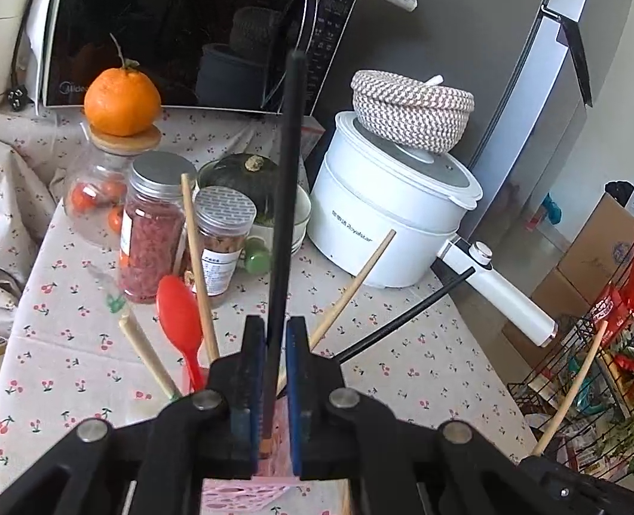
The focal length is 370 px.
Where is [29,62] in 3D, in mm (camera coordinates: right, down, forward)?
(-392, -269, 337)

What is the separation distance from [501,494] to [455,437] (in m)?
0.017

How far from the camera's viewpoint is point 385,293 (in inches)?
20.77

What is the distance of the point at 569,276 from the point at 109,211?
4.004 ft

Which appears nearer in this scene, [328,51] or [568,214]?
[328,51]

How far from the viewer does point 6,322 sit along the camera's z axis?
403 millimetres

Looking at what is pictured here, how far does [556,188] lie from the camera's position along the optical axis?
2211 millimetres

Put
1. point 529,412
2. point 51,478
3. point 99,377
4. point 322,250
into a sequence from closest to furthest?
point 51,478
point 99,377
point 322,250
point 529,412

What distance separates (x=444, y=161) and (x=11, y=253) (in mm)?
654

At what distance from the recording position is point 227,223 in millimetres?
311

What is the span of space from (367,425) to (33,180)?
20.25 inches

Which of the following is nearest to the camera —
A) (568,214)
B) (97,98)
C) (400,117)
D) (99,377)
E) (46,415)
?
(46,415)

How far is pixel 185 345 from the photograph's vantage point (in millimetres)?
197

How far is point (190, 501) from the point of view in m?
0.052

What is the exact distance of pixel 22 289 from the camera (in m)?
0.440

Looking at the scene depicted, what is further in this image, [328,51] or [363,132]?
[328,51]

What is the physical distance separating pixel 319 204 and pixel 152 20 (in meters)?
0.333

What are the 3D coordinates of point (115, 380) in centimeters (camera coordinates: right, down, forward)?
(-16.9, 10.9, 26.9)

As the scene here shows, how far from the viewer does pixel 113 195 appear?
34.8 cm

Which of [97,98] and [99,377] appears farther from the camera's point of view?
[97,98]

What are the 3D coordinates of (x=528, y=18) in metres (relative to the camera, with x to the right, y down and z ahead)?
(0.386, -0.401, 0.462)

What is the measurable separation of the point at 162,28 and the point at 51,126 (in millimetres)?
196

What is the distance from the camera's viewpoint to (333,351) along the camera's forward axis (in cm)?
40.6
